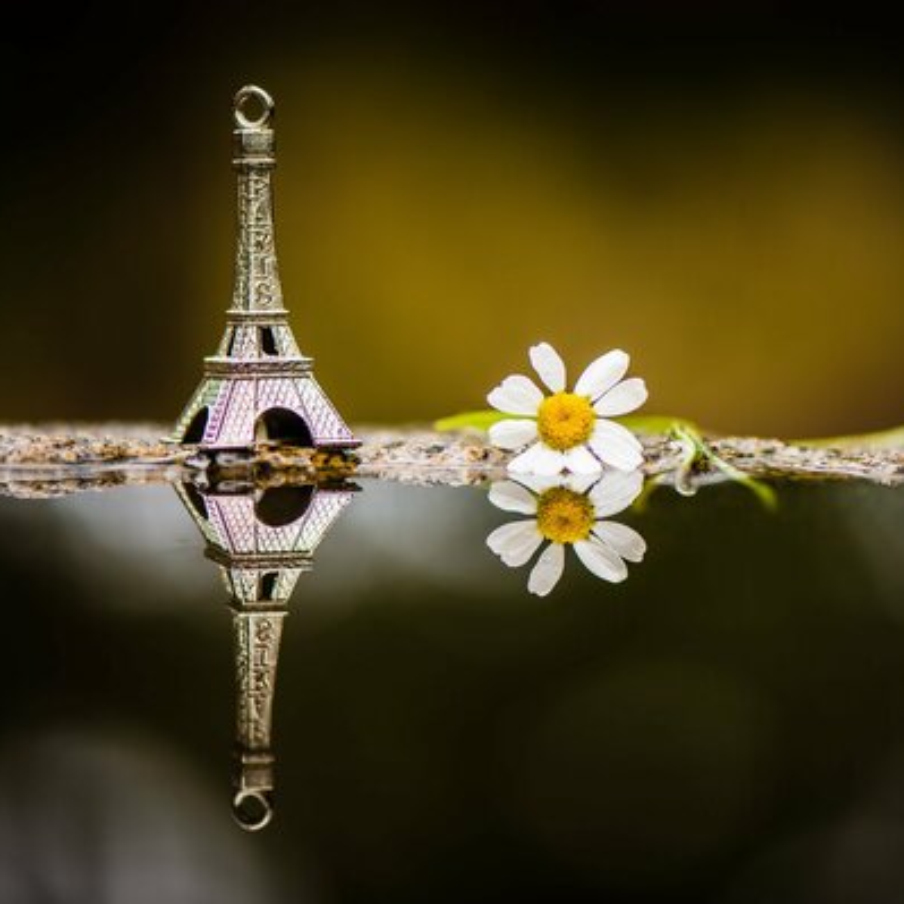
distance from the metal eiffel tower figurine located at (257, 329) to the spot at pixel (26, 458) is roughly 36 mm
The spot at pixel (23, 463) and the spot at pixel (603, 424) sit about 80 mm from each other.
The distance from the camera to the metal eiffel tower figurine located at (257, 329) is 367 mm.
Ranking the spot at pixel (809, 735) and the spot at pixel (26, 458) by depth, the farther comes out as the spot at pixel (26, 458).
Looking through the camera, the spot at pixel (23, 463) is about 367 mm away.
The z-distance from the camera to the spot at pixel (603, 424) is 349 mm.
